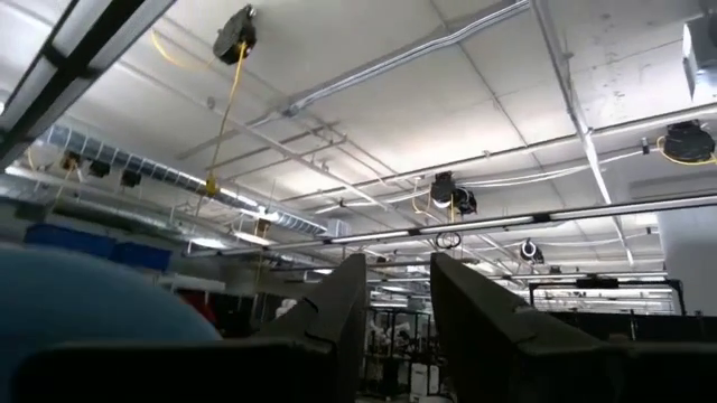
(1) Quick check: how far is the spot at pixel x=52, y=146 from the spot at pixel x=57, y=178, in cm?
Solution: 53.5 cm
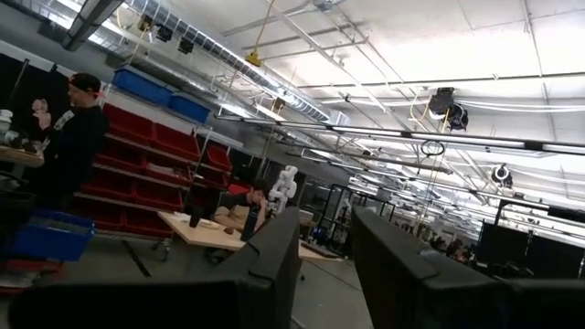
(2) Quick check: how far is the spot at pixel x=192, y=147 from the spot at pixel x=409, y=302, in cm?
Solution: 381.4 cm
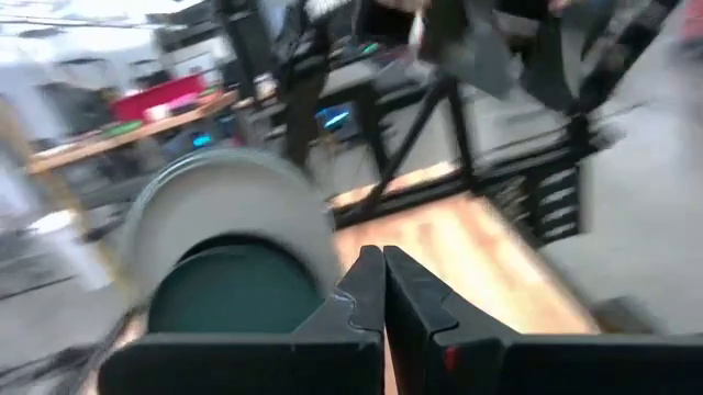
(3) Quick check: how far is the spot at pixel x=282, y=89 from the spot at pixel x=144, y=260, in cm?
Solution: 29.0 cm
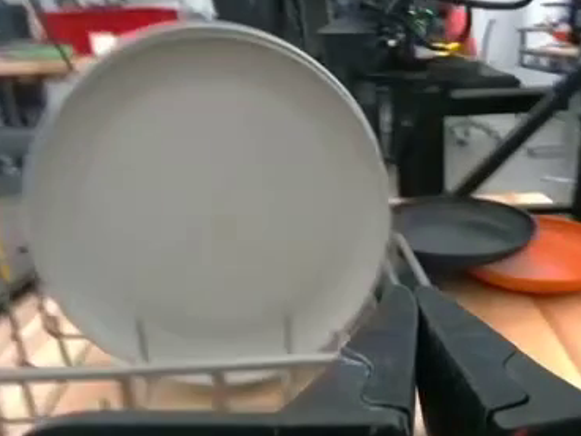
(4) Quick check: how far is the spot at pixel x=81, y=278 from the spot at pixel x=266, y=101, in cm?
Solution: 19.2 cm
